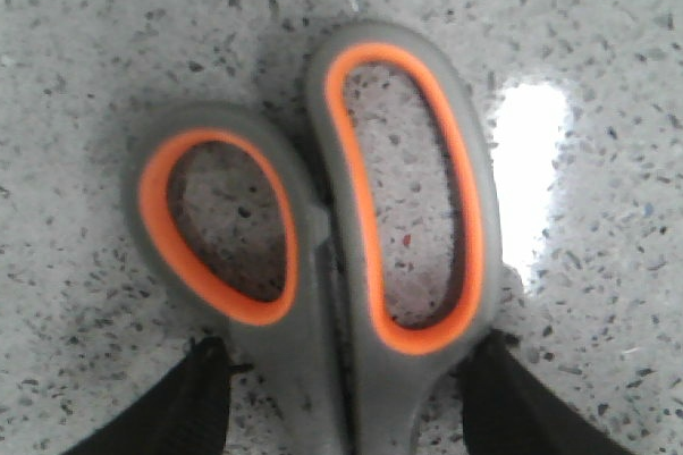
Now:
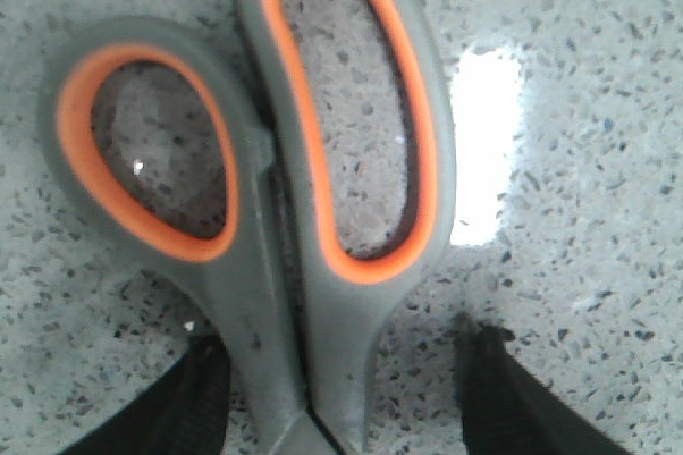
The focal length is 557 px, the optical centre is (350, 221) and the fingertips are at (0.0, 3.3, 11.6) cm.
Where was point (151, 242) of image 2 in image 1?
[214, 303]
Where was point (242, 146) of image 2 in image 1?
[302, 223]
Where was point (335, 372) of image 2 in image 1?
[380, 437]
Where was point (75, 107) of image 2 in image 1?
[154, 181]
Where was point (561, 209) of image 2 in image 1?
[602, 287]
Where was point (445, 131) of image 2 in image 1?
[490, 210]
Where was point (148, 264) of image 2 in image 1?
[209, 323]
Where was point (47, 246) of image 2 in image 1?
[119, 302]
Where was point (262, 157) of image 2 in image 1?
[320, 231]
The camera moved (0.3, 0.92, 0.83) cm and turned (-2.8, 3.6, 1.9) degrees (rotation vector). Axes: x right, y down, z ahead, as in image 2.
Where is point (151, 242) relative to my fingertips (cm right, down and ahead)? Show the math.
Match in image 1: (214, 303)
Lens distortion: small
With the camera's turn undone = (214, 303) rotated by (2.8, -3.6, -1.9) degrees = (180, 282)
Shift in y = 282 - 242 = 40 px
Pixels from centre = 282 - 221 = 61 px
Depth = (focal length * move down - pixels from centre * move ahead) / shift = (557 * 0.92 - 61 * 0.83) / 40 = (512.44 - 50.63) / 40 = 461.81 / 40 = 11.5 cm
Right of the camera = (x - centre x) * depth / focal length = (151 - 350) * 11.5 / 557 = -4.1 cm
Down from the camera = (y - centre y) * depth / focal length = (242 - 221) * 11.5 / 557 = 0.4 cm
From the fingertips = (right, down, depth) - fingertips = (-4.1, 0.4, 11.5) - (0.0, 3.3, 11.6) = (-4.1, -2.9, -0.1) cm
If I closed now, would that point be between the fingertips? no
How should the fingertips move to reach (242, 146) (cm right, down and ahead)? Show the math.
Match in image 1: (302, 223)
Lens distortion: small
With the camera's turn undone = (302, 223) rotated by (2.8, -3.6, -1.9) degrees = (266, 198)
Shift in y = 198 - 146 = 52 px
Pixels from centre = 198 - 221 = -23 px
Depth = (focal length * move down - pixels from centre * move ahead) / shift = (557 * 0.92 - (-23) * 0.83) / 52 = (512.44 - (-19.09)) / 52 = 531.53 / 52 = 10.2 cm
Right of the camera = (x - centre x) * depth / focal length = (242 - 350) * 10.2 / 557 = -2.0 cm
Down from the camera = (y - centre y) * depth / focal length = (146 - 221) * 10.2 / 557 = -1.4 cm
From the fingertips = (right, down, depth) - fingertips = (-2.0, -1.4, 10.2) - (0.0, 3.3, 11.6) = (-2.0, -4.7, -1.4) cm
If I closed now, would that point be between the fingertips? no
